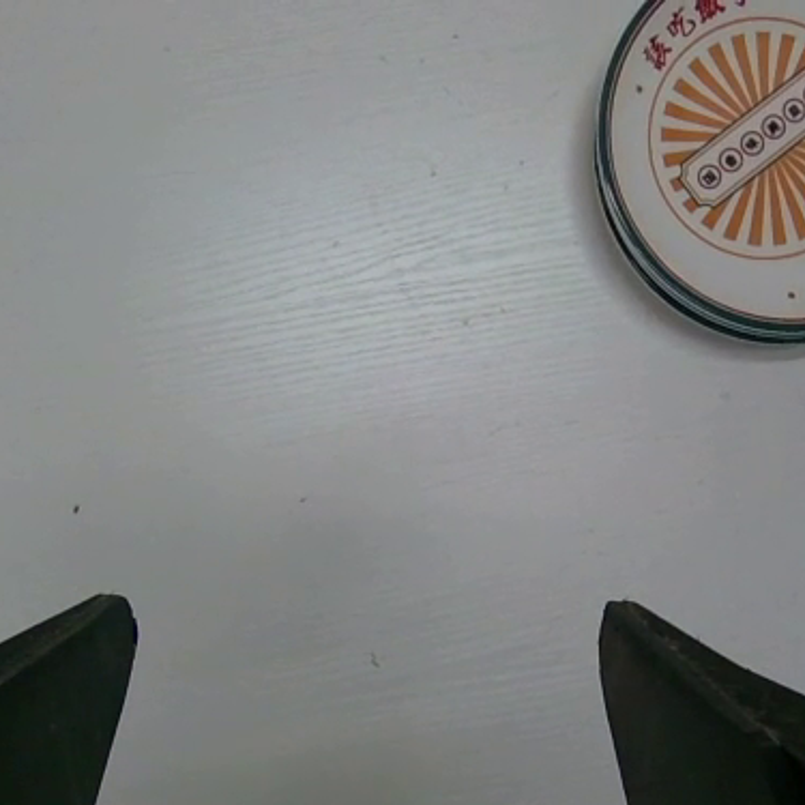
- Must the end effector translate rightward to align with the white sunburst plate at 791,144?
- yes
- Would the hand remain short of the white sunburst plate at 791,144 following a 10 centimetres forward move along its axis?
- yes
